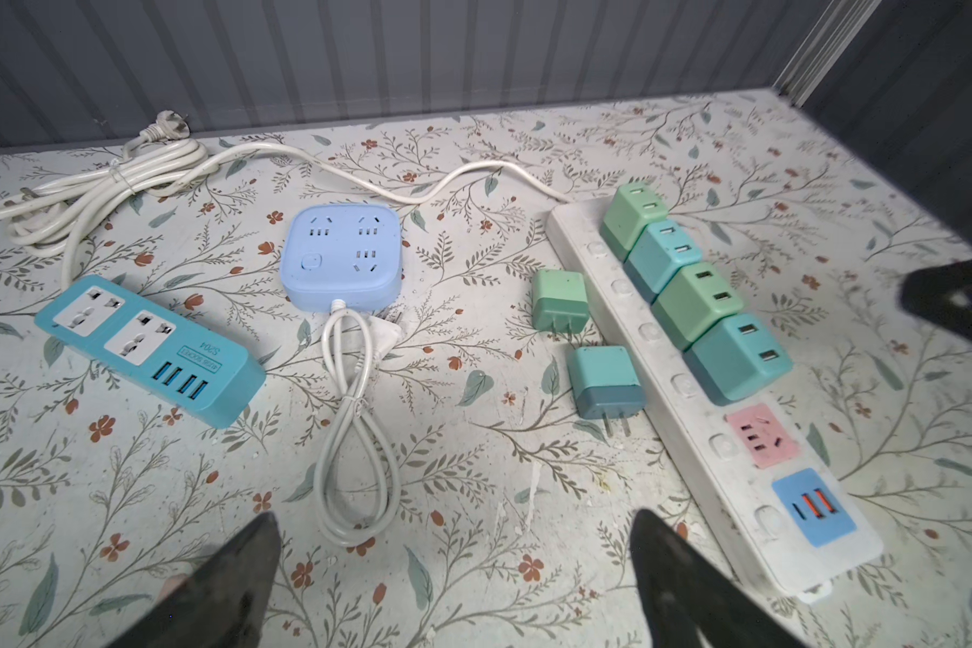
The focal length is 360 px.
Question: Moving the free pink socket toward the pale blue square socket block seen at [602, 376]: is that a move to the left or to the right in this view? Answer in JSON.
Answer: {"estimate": "left"}

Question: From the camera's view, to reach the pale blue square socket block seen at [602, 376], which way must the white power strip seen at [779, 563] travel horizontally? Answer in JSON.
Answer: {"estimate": "left"}

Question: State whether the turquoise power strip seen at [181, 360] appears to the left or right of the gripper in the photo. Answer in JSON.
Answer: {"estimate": "left"}

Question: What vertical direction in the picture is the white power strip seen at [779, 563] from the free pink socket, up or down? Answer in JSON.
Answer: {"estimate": "down"}

